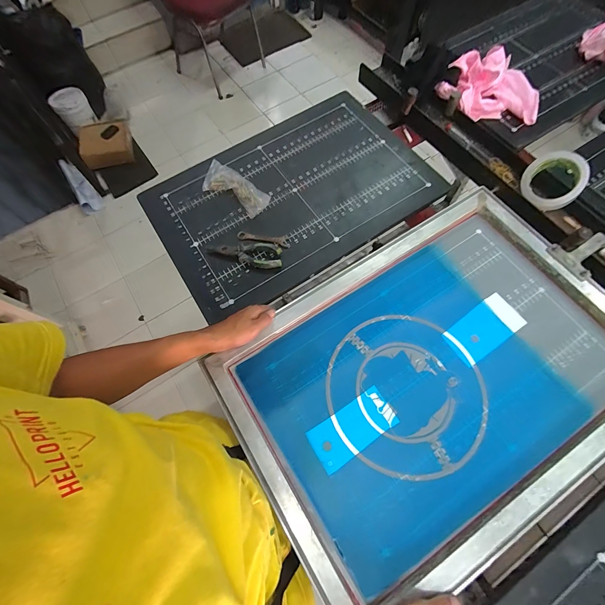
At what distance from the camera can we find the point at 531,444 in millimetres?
482

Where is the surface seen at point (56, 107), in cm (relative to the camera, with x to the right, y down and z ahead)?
(-167.5, -132.5, 209.5)

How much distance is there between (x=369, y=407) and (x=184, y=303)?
134.7cm

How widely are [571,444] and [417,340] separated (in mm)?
267

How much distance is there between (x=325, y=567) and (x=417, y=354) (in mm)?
344

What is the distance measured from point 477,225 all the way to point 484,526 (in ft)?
1.74

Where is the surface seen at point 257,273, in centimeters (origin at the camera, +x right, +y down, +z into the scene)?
(-9.0, -5.8, 62.4)

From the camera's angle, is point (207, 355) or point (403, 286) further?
point (403, 286)

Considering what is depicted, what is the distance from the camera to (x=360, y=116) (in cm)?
79.9

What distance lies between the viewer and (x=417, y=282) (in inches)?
23.40

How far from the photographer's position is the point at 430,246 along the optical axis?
2.047 feet

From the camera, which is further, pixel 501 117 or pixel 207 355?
pixel 501 117

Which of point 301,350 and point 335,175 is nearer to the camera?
point 301,350

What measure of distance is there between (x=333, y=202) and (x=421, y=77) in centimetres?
42.0

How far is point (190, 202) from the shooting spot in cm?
70.9

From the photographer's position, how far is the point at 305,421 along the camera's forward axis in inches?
20.16

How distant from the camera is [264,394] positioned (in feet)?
1.74

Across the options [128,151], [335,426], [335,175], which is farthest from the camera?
[128,151]

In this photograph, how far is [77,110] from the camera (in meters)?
2.15

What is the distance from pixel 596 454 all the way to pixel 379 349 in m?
0.34

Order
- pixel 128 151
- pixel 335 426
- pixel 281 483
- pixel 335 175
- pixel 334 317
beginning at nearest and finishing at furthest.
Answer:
pixel 281 483 → pixel 335 426 → pixel 334 317 → pixel 335 175 → pixel 128 151

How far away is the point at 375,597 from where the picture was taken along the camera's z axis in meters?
0.42

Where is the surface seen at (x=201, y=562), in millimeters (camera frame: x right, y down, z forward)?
(-77, 199, 236)
